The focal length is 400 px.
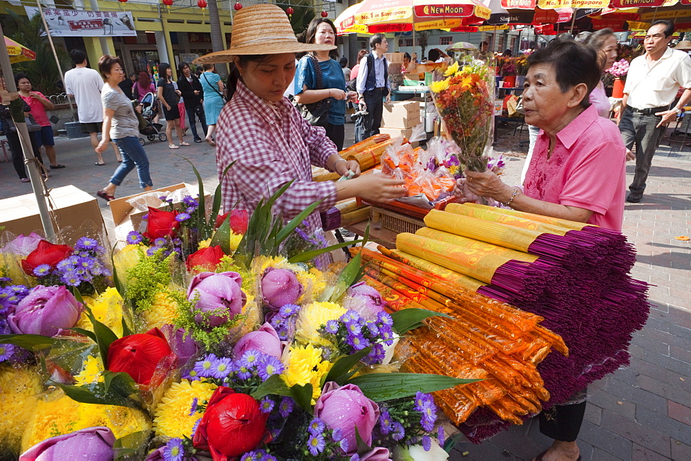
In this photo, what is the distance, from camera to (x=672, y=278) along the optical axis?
3793mm

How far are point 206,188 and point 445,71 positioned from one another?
501 centimetres

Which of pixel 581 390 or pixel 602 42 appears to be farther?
pixel 602 42

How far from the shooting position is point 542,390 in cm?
113

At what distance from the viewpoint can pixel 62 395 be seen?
0.79 meters

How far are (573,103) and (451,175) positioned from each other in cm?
77

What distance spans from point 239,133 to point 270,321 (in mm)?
1021

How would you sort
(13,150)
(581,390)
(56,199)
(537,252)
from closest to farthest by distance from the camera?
(537,252)
(581,390)
(56,199)
(13,150)

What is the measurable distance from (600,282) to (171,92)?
1040 cm

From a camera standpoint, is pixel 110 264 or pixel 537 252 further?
pixel 537 252

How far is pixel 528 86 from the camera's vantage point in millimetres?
1912

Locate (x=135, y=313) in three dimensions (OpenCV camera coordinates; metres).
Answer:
(-0.48, 0.19, 0.91)

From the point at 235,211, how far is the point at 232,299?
530 millimetres

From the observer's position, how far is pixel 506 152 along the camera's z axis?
28.6 feet

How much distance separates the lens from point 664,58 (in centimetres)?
546

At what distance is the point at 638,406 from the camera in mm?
2469

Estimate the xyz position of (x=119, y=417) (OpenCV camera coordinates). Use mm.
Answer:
(-421, 348, 751)

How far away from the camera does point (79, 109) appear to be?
7988 mm

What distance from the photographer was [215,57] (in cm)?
195

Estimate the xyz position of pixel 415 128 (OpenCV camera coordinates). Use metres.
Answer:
(0.56, -0.82, 3.21)

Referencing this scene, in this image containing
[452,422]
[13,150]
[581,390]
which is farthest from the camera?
[13,150]

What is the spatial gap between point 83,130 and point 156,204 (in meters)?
11.9

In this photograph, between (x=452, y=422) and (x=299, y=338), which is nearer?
(x=299, y=338)
